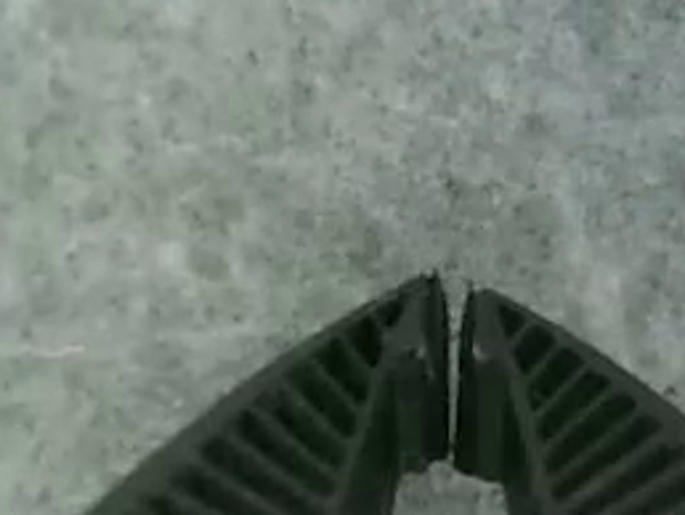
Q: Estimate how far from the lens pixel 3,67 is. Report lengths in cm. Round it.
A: That's 13 centimeters.
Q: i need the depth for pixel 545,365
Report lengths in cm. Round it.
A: Pixel 545,365 sits about 11 centimeters away.
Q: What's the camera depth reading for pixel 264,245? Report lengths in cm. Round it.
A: Maybe 13 centimeters.
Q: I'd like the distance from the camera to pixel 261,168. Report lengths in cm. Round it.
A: That's 13 centimeters.
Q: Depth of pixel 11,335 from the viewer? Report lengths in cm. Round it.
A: It's about 13 centimeters away.
